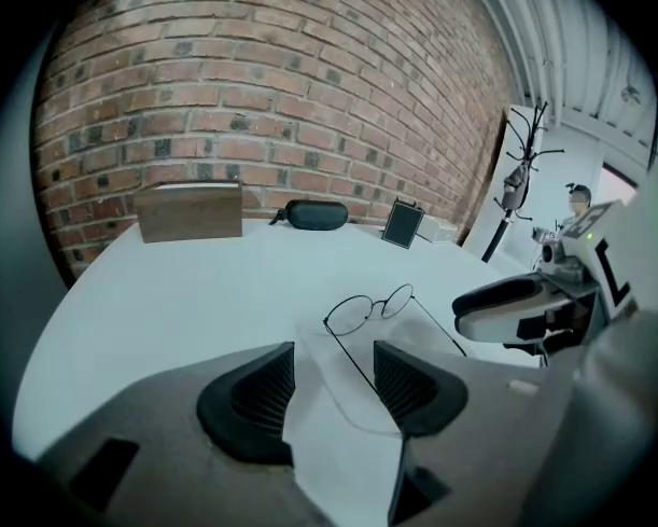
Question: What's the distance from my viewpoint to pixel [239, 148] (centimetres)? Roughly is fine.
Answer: Approx. 30 centimetres

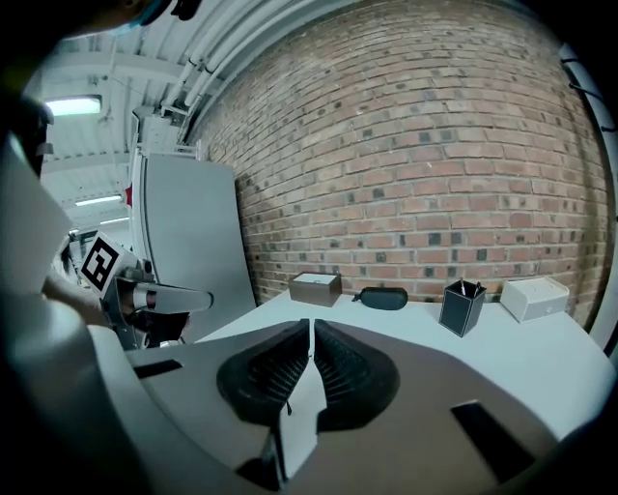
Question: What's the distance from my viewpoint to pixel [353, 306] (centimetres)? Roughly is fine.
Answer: Approx. 51 centimetres

